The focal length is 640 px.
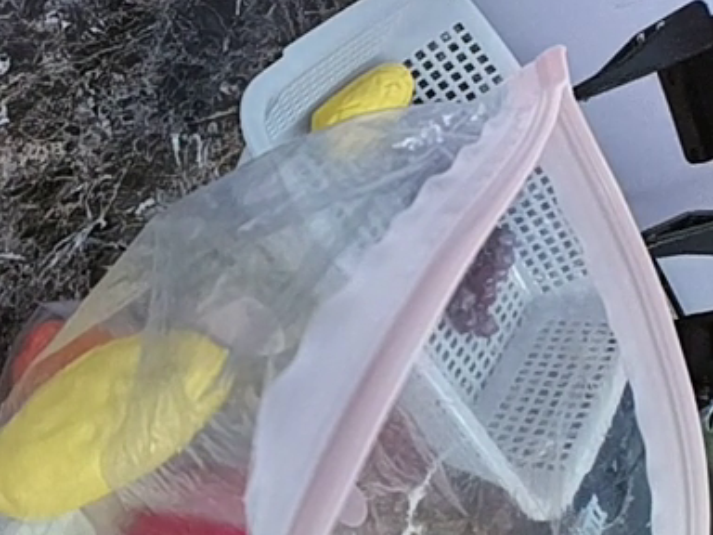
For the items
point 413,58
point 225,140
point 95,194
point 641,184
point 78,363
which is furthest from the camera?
point 641,184

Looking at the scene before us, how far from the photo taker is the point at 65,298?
0.340 metres

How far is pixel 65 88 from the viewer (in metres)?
0.365

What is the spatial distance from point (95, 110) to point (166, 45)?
7.9 centimetres

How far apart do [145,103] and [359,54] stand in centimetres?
16.3

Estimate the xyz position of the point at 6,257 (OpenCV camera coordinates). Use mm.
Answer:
(-197, -4, 322)

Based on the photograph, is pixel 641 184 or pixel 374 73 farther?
pixel 641 184

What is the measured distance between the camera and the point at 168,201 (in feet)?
1.292

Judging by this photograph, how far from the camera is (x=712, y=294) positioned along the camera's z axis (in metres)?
0.781

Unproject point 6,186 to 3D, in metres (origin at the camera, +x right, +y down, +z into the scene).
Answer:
(-0.203, -0.046, 0.330)

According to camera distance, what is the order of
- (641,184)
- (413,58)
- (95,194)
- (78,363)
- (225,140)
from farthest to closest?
1. (641,184)
2. (413,58)
3. (225,140)
4. (95,194)
5. (78,363)

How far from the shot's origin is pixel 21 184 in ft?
1.101

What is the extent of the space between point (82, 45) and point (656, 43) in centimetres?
34.3

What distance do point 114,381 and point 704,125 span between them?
0.958 ft

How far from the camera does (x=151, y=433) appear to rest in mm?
231

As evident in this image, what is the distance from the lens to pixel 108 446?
0.223 m

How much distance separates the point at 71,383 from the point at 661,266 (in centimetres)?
78.3

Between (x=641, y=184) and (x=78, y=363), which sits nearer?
(x=78, y=363)

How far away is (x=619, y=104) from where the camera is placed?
68.8 cm

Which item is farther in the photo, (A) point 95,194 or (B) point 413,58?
(B) point 413,58

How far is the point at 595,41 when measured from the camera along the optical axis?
2.144ft

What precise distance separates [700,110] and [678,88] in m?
0.016

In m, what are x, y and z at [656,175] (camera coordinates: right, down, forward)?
(0.369, -0.106, 0.718)
